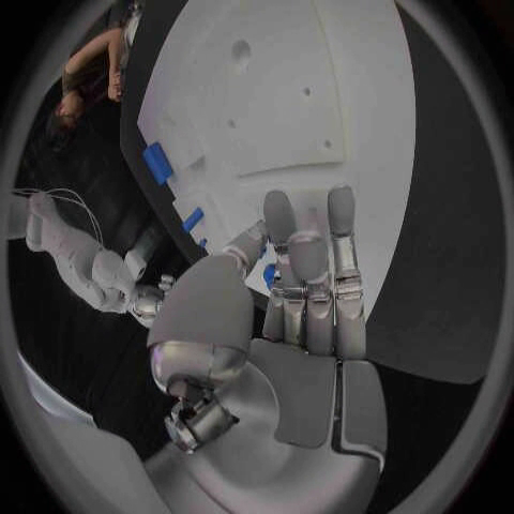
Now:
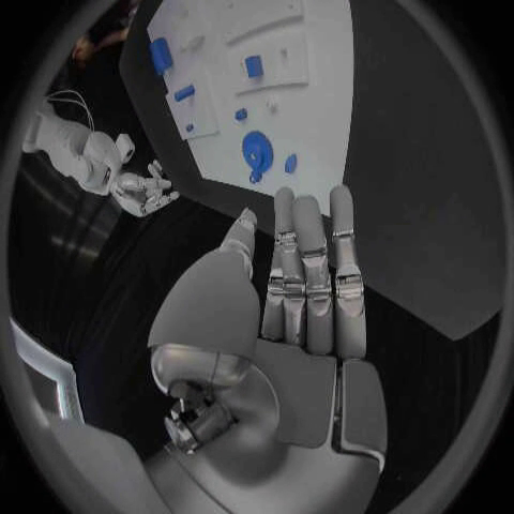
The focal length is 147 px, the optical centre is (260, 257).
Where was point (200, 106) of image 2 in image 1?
[213, 228]
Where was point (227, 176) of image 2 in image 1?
[248, 282]
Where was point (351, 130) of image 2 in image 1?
[386, 276]
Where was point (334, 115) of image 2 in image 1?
[370, 267]
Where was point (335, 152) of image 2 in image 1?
[366, 293]
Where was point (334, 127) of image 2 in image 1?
[368, 276]
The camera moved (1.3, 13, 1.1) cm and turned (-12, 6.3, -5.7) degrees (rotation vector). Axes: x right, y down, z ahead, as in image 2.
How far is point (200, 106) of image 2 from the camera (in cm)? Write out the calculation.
Match in image 1: (213, 228)
Lens distortion: too large to triangulate
Depth ≈ 20.7 cm
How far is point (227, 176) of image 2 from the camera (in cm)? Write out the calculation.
Match in image 1: (248, 282)
Lens distortion: too large to triangulate
Depth ≈ 33.8 cm
